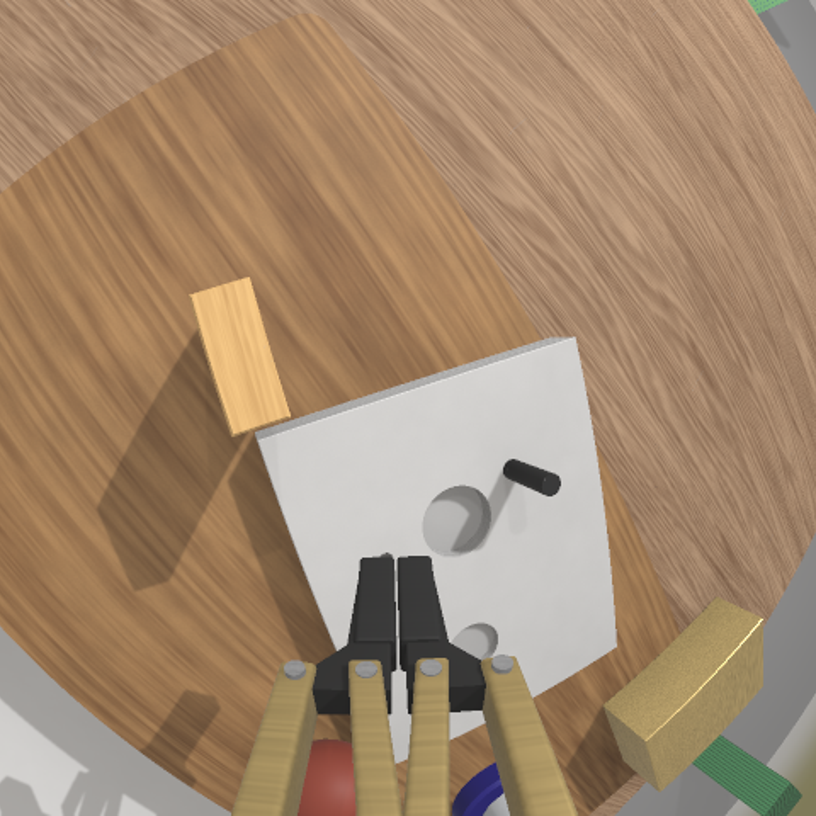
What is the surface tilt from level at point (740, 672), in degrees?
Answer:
0 deg.
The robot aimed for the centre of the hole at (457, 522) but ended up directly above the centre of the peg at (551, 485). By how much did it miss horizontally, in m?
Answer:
0.04 m.
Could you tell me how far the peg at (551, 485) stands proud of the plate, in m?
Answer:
0.04 m.
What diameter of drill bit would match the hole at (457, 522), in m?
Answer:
0.04 m.
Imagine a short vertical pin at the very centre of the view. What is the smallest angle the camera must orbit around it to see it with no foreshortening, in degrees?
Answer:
69 deg.
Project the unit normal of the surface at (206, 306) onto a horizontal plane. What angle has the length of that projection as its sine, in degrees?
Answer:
0 deg.
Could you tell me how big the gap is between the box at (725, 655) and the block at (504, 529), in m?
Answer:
0.08 m.
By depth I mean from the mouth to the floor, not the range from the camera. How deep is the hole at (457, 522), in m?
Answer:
0.01 m.
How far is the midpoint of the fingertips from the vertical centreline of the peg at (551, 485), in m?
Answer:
0.10 m.
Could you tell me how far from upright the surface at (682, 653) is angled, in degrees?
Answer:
0 deg.
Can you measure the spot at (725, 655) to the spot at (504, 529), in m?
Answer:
0.26 m.
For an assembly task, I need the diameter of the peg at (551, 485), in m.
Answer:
0.01 m.
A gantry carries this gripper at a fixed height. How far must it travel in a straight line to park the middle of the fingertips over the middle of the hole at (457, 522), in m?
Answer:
0.07 m.
